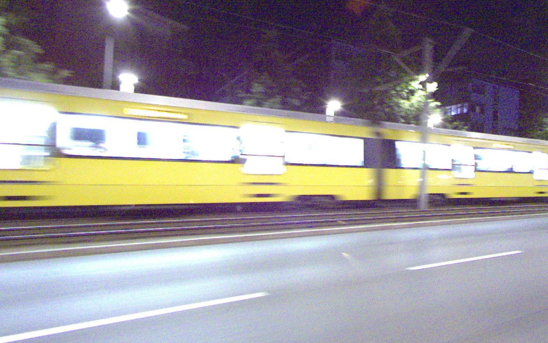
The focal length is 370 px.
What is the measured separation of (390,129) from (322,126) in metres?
3.76

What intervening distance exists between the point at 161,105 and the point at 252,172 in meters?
3.69

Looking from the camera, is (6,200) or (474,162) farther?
(474,162)

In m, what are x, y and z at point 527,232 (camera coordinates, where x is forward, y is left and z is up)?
(9.31, -6.45, -1.50)

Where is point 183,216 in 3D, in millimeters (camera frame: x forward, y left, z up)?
(11748, 2907, -1382)

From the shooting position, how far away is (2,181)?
9451mm

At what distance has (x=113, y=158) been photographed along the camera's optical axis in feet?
35.2

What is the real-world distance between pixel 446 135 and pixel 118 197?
14991 millimetres

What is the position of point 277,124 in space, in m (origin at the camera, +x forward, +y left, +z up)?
(13.36, -0.13, 1.63)

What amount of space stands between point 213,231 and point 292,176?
5.41 meters

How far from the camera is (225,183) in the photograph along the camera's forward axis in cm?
1236

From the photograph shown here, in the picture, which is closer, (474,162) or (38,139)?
(38,139)

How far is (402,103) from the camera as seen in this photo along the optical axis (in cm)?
3309

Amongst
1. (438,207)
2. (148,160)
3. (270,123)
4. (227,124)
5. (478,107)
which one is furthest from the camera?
(478,107)

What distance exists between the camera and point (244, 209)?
523 inches

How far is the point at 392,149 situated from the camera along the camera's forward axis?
16.3 m

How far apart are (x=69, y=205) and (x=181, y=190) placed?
128 inches

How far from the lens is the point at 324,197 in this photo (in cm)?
1452

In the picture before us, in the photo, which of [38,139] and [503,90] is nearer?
[38,139]

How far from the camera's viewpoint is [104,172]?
1061 centimetres

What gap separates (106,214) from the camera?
36.4 feet

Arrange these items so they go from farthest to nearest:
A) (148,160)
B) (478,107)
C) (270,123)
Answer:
(478,107) > (270,123) > (148,160)

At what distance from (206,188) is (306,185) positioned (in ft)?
12.8
